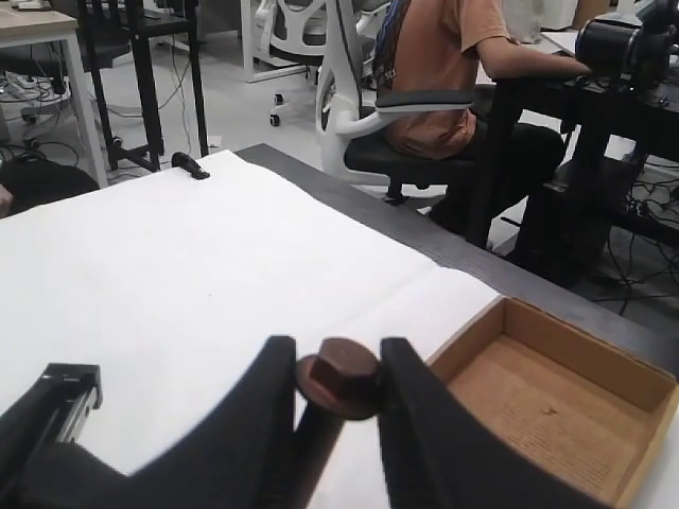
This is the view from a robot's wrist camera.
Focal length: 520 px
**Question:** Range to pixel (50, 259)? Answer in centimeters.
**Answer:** Depth: 56.7 centimeters.

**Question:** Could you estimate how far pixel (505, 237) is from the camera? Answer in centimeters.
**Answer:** Looks like 183.3 centimeters.

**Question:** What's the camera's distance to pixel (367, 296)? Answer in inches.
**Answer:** Somewhere near 21.3 inches.

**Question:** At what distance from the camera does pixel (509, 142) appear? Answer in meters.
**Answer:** About 1.415 meters.

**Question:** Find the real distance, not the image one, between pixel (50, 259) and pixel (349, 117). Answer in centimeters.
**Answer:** My estimate is 109.4 centimeters.

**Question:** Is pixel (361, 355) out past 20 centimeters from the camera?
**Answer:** no

